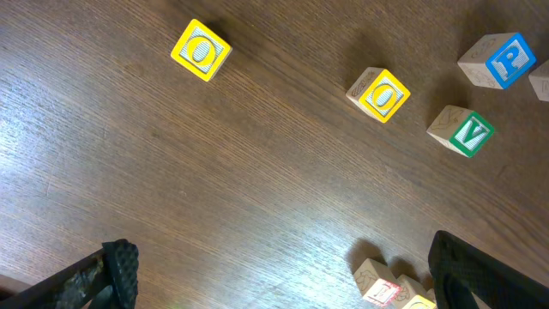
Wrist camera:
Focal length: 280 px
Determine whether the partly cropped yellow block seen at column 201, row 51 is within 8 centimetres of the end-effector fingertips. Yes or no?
no
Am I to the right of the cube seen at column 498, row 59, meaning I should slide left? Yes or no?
no
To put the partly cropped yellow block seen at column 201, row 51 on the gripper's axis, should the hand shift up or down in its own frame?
up
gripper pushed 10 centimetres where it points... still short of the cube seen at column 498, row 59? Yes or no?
yes
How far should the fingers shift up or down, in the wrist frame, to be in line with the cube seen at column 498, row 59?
4.5 centimetres up
